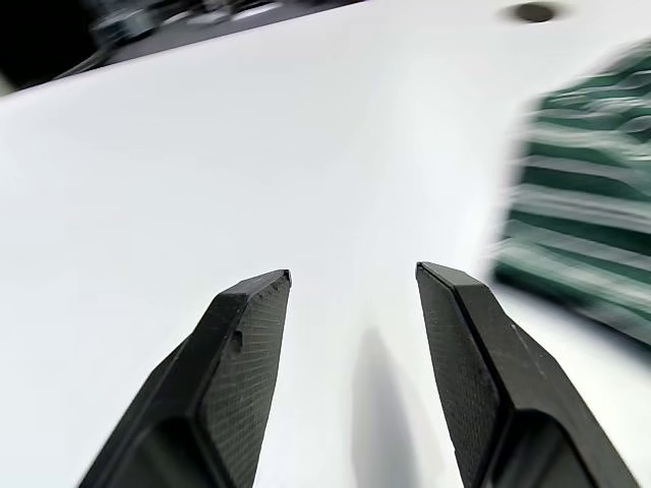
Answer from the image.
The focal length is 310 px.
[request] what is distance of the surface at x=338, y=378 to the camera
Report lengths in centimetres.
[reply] 13.2 centimetres
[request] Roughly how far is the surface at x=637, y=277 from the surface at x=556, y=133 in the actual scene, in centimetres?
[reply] 10.0 centimetres
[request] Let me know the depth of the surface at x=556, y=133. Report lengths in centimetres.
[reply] 18.4 centimetres
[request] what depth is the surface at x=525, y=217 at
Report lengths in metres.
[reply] 0.159 metres
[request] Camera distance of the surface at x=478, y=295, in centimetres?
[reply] 7.0 centimetres
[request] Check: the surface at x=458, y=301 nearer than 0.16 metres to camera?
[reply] yes
